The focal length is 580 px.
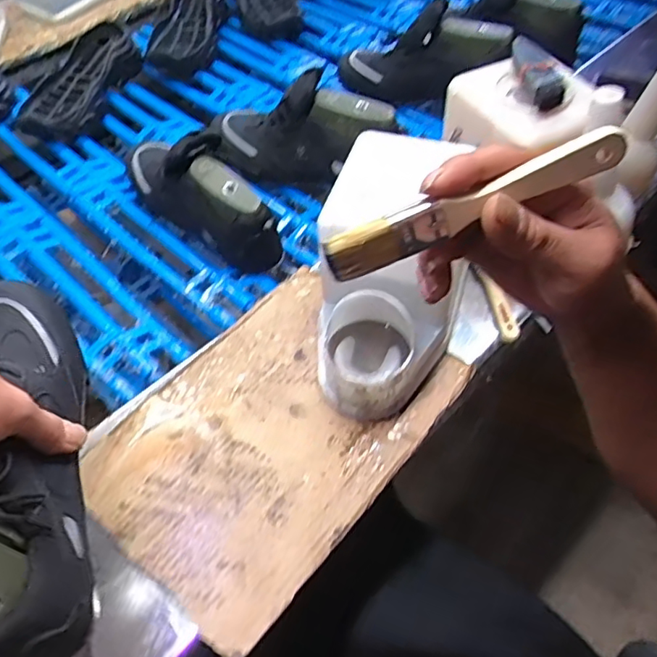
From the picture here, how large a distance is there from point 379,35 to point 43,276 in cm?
74.5

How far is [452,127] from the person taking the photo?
68.8 cm

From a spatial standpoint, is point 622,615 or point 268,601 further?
point 622,615

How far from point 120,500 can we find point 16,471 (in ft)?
0.597

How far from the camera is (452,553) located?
2.085 feet

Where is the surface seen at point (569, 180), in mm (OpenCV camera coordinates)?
(125, -77, 295)

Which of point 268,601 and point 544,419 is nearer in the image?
point 268,601

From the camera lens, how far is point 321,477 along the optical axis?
535mm

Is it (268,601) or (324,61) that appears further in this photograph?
(324,61)

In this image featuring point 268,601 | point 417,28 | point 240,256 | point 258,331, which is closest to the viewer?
point 268,601

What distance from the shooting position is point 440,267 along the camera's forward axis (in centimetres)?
30.3

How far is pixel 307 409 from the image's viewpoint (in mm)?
585

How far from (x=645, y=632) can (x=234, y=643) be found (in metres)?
0.991

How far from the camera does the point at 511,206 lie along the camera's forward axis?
0.280 meters

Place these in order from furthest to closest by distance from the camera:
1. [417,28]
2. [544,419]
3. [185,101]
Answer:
[544,419] > [185,101] > [417,28]

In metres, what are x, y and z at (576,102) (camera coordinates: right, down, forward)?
(0.261, -0.237, 0.599)

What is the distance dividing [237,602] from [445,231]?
0.350 metres

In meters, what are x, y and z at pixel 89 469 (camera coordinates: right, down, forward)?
(-0.224, 0.133, 0.549)

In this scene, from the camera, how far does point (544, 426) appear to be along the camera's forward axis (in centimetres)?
132.8

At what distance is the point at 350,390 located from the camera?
541 millimetres

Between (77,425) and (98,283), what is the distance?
0.403 metres

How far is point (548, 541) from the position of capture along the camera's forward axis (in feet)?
4.462

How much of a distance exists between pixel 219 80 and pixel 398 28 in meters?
0.367
